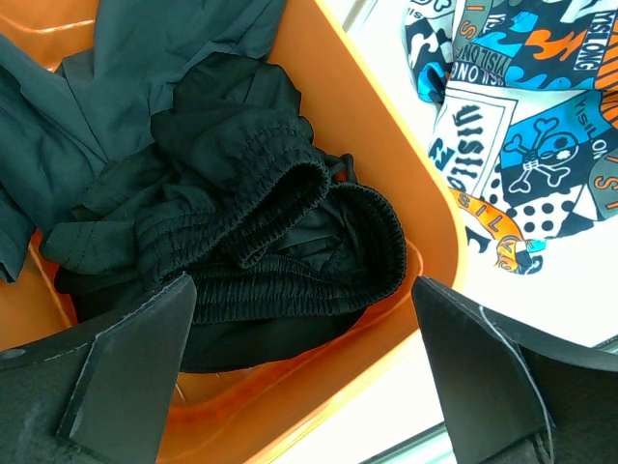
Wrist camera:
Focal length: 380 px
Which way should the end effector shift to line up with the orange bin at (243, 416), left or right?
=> left
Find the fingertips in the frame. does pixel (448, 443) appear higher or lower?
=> lower
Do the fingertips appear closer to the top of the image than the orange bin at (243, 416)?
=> yes
